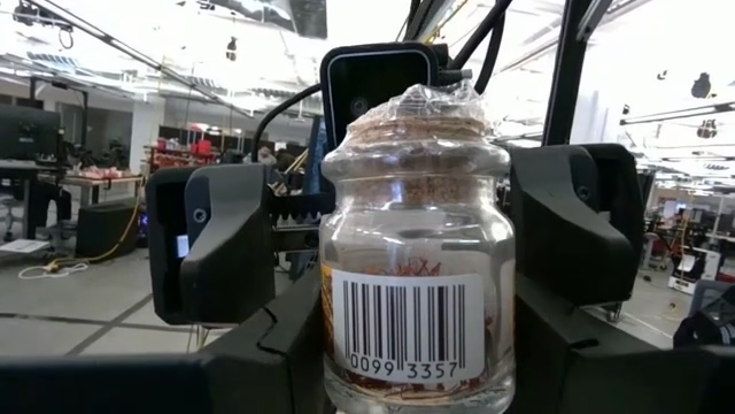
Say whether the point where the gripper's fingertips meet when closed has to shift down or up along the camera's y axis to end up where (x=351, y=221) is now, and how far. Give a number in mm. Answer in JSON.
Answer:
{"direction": "up", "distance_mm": 17}

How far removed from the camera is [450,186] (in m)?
0.074

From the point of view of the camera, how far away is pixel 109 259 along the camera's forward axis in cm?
441.2

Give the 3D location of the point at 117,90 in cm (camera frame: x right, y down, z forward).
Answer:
(-358.1, -169.9, 520.6)

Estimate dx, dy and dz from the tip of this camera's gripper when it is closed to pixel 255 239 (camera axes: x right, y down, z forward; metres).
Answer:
(-0.047, -0.010, 0.008)

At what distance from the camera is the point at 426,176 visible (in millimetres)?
73

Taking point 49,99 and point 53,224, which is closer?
point 53,224

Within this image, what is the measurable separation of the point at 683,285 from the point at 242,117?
6.737 metres

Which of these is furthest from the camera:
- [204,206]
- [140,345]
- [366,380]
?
[140,345]

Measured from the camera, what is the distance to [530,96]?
4764mm

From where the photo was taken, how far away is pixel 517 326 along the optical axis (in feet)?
0.252

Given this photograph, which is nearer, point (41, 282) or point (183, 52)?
point (41, 282)

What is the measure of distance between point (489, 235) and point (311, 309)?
3.8cm

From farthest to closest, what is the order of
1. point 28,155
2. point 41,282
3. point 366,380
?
1. point 28,155
2. point 41,282
3. point 366,380

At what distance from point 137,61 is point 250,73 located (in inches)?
60.46

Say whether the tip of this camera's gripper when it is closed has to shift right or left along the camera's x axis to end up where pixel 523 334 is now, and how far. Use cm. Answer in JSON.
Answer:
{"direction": "right", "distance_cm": 2.1}

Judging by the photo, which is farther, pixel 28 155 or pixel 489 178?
pixel 28 155

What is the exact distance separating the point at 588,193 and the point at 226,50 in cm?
589.4

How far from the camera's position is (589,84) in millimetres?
4208

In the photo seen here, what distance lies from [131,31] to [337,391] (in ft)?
20.696

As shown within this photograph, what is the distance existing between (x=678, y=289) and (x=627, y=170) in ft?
22.150

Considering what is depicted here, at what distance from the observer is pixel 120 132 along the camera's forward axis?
527.3 cm

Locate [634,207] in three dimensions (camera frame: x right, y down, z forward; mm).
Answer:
(99, -1, 138)

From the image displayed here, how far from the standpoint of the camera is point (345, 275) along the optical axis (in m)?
0.072

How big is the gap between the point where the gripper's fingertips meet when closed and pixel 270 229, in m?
0.058

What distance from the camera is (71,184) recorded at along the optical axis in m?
4.565

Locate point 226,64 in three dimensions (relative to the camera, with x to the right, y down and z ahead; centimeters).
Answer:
(-204.2, -206.2, 524.5)
